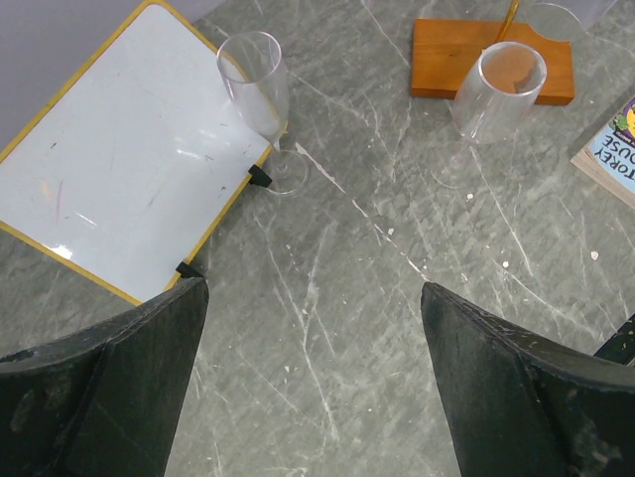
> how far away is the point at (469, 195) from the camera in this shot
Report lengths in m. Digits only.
0.490
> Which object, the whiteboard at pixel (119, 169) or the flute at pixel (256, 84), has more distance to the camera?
whiteboard
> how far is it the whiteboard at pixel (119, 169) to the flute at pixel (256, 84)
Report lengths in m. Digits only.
0.206
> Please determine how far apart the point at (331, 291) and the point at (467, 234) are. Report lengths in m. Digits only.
0.182
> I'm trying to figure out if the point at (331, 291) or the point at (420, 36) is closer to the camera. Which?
point at (331, 291)
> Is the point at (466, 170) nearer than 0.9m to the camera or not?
yes
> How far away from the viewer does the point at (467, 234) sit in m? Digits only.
0.476
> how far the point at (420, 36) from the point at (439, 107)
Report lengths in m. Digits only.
0.109
